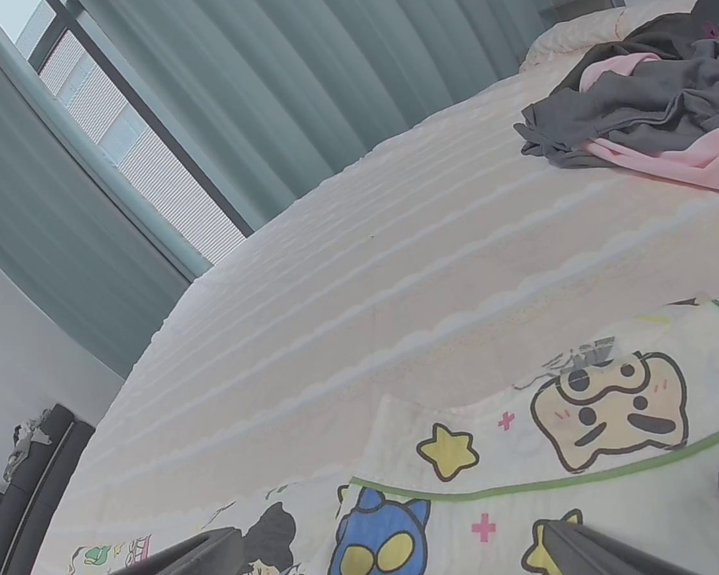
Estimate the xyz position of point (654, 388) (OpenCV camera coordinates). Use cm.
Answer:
(10.0, 2.9, 8.3)

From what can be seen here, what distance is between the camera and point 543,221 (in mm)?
232

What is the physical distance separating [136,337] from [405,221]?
224.4 cm

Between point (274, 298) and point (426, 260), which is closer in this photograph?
point (426, 260)

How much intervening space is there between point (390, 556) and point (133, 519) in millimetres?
336

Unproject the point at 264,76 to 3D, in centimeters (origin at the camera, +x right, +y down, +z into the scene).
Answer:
(-38.9, -87.1, 126.8)

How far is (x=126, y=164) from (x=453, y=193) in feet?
5.927

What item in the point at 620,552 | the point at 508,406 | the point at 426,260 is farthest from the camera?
the point at 426,260

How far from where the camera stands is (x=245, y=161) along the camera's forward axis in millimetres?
1448

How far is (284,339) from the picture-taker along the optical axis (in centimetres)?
33.8

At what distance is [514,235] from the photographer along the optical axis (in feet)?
0.782

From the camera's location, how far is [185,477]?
0.251m

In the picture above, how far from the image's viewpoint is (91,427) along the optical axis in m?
1.693

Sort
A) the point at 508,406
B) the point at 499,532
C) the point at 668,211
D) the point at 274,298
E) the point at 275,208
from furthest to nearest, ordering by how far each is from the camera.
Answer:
the point at 275,208 > the point at 274,298 > the point at 668,211 > the point at 508,406 > the point at 499,532

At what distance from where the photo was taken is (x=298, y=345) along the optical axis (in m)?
0.308

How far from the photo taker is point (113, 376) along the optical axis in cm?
210.5

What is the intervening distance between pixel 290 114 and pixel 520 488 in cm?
152.3

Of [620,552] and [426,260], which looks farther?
[426,260]

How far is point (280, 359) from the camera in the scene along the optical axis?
308 millimetres

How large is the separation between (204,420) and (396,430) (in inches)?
10.86

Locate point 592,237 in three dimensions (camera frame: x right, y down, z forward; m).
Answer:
(0.148, -0.039, 0.187)

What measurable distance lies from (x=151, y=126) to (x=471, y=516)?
1.914 meters

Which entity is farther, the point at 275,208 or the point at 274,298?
the point at 275,208
